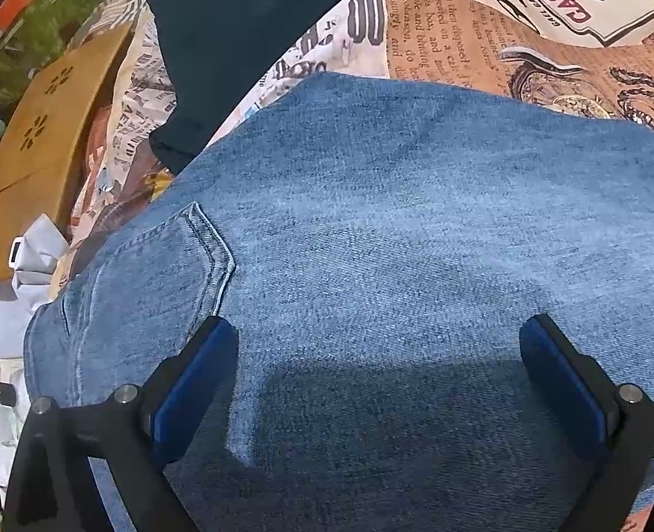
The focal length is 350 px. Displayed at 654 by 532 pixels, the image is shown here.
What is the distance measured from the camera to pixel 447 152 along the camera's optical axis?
0.16 meters

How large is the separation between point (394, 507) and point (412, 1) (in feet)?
1.08

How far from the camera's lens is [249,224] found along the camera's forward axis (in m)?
0.15

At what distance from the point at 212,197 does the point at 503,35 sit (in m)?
0.28

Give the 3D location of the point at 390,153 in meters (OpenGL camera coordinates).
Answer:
(0.030, 0.055, -0.162)

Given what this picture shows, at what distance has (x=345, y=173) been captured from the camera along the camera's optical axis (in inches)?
6.33

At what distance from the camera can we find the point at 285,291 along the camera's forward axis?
0.13 metres

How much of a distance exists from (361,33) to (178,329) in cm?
23.5

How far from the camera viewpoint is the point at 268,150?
6.76 inches

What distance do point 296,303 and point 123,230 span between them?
14.9 cm

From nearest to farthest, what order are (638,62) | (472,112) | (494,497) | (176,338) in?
(494,497)
(176,338)
(472,112)
(638,62)

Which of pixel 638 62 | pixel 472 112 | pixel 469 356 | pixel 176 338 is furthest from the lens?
pixel 638 62

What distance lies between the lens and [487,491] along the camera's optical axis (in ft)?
0.26

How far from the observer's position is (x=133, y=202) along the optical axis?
0.30 meters

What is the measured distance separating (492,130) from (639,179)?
10.4 cm

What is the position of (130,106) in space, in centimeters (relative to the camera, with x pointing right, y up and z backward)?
(-24.0, 17.4, -33.4)

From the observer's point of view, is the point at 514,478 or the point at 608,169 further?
the point at 608,169

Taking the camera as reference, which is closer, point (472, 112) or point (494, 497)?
point (494, 497)

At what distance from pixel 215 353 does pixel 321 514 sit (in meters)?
0.06

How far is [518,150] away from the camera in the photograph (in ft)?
0.51

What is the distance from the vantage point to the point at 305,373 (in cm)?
11.4

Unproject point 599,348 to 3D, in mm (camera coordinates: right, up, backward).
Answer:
(94, -33, -94)

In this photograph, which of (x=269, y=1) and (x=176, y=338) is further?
(x=269, y=1)
